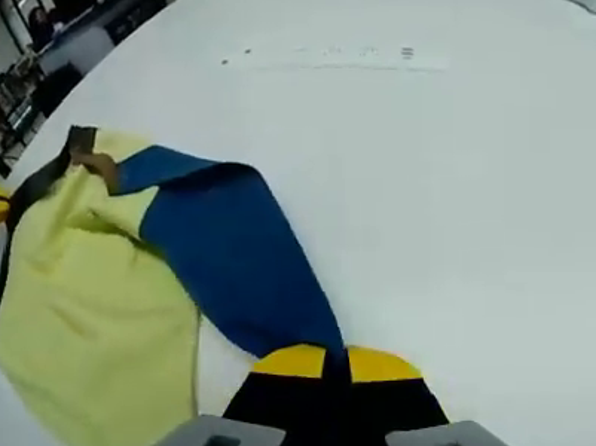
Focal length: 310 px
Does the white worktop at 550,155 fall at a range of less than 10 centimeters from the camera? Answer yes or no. No.
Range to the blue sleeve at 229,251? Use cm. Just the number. 17.6
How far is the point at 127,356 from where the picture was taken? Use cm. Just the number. 18.4
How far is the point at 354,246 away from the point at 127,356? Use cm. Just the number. 17.7
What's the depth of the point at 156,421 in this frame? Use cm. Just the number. 15.7
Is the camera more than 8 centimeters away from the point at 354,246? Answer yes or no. Yes.
